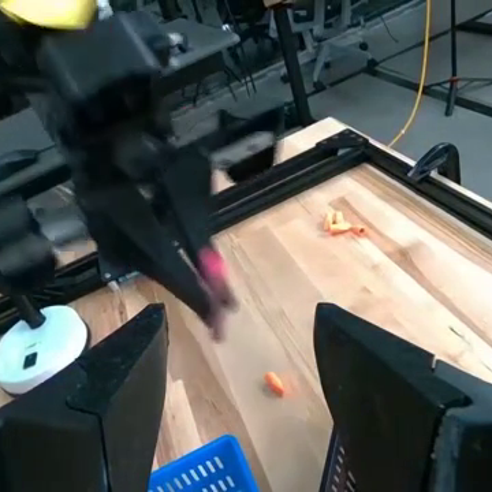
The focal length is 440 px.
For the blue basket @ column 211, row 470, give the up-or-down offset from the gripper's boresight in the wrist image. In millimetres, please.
down 232
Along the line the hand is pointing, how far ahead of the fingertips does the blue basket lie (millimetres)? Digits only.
166
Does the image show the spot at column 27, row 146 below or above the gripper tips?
above
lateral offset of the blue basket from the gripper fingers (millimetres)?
left 6
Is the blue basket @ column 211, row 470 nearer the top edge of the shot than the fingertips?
no
